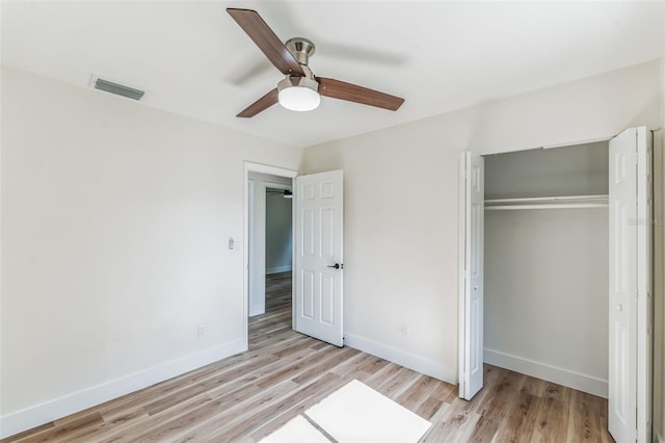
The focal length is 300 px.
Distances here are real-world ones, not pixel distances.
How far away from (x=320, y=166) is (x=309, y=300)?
1.76m

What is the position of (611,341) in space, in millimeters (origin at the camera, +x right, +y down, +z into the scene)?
(1926, 828, 2045)

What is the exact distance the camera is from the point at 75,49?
1857mm

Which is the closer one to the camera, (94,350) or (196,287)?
(94,350)

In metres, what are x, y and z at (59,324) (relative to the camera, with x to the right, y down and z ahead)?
(-2.07, 0.78, 2.25)

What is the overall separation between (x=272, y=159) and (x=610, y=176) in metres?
3.19

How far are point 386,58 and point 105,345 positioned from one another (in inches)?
122

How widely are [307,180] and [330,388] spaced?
93.7 inches

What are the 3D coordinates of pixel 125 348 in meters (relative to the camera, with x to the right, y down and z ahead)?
(-1.79, 1.10, 2.56)

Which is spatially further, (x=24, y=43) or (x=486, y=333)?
(x=486, y=333)

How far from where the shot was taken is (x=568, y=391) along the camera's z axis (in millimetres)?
2611

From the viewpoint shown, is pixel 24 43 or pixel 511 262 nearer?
pixel 24 43

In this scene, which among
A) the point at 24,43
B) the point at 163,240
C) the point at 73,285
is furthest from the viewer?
the point at 163,240

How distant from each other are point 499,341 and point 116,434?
3420 millimetres

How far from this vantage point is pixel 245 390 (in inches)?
104

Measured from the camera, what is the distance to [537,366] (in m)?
2.86

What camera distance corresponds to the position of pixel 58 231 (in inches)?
88.1

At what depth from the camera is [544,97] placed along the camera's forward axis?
2.29 metres

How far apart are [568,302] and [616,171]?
1.37 metres

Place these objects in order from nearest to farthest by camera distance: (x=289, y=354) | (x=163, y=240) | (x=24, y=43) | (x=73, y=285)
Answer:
(x=24, y=43) < (x=73, y=285) < (x=163, y=240) < (x=289, y=354)

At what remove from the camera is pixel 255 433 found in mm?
2094

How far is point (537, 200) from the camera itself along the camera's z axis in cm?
271

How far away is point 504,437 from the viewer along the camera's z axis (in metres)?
2.06
